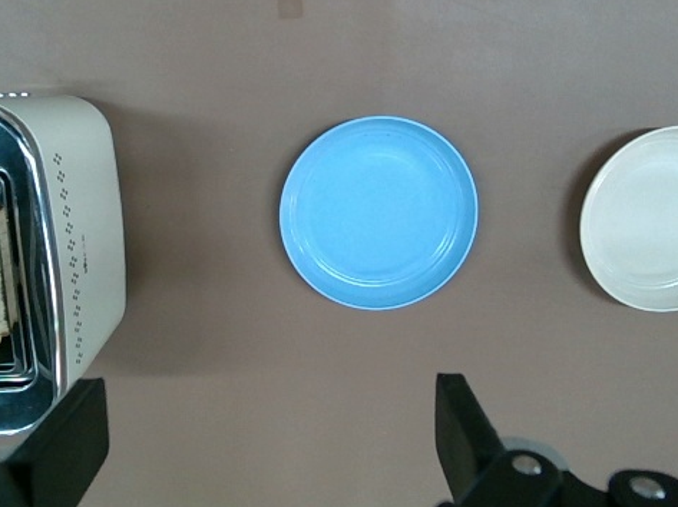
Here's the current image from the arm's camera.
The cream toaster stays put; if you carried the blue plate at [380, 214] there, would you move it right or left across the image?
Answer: left
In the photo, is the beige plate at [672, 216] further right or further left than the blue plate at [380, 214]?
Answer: right
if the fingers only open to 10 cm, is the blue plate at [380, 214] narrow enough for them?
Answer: no
